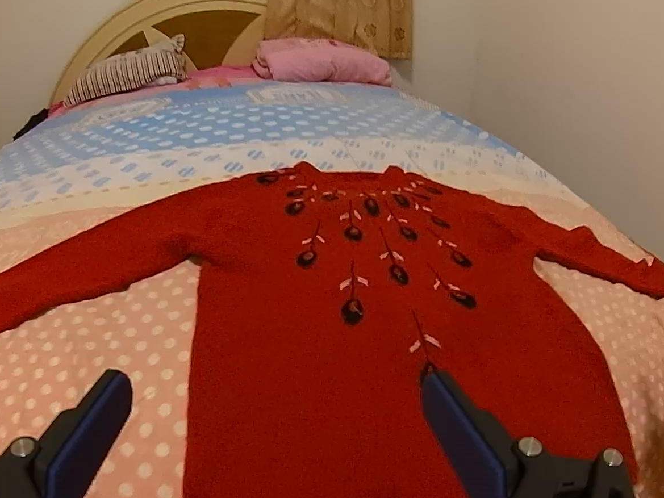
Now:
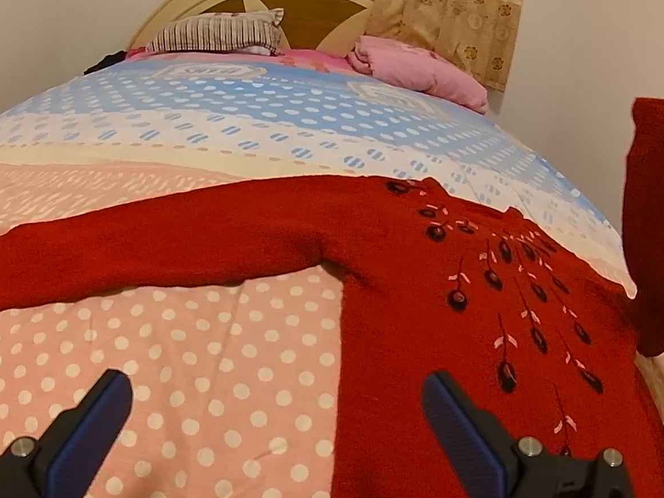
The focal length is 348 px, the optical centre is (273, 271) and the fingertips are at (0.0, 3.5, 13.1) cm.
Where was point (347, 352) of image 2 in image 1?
[200, 318]
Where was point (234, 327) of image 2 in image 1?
[121, 318]
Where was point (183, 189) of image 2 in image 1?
[89, 227]
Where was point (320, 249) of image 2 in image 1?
[185, 247]
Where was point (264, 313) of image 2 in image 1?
[143, 303]
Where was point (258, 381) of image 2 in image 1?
[136, 351]
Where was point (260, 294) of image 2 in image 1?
[141, 291]
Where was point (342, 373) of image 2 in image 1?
[196, 335]
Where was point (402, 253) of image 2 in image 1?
[258, 233]
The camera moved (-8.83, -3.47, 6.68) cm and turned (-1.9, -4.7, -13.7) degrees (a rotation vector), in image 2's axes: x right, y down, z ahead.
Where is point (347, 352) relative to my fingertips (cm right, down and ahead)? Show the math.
In image 1: (200, 318)
Lens distortion: small
With the camera's turn undone = (200, 318) rotated by (1.9, 4.7, 13.7) degrees = (222, 291)
Shift in x = 222 - 347 = -125 px
Pixels from centre = 222 - 273 = -51 px
Depth = (focal length × move right - pixels from centre × move ahead) / shift = (348 × (-8.83) - (-51) × 6.68) / (-125) = (-3072.84 - (-340.68)) / (-125) = -2732.16 / (-125) = 21.9 cm
Right of the camera ≈ 4.8 cm
Down from the camera ≈ 5.2 cm
Offset = (right, down, depth) - fingertips = (4.8, 5.2, 21.9) - (0.0, 3.5, 13.1) = (4.8, 1.7, 8.8) cm
Between the fingers? no
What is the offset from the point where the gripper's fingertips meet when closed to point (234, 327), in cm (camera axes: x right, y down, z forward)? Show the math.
In image 1: (121, 318)
Lens distortion: too large to triangulate
Depth by eye ≈ 22.3 cm
Right of the camera = (x - centre x) × depth / focal length = (234 - 273) × 22.3 / 348 = -2.5 cm
Down from the camera = (y - centre y) × depth / focal length = (327 - 271) × 22.3 / 348 = 3.6 cm
Offset = (right, down, depth) - fingertips = (-2.5, 3.6, 22.3) - (0.0, 3.5, 13.1) = (-2.5, 0.1, 9.2) cm
Between the fingers? no
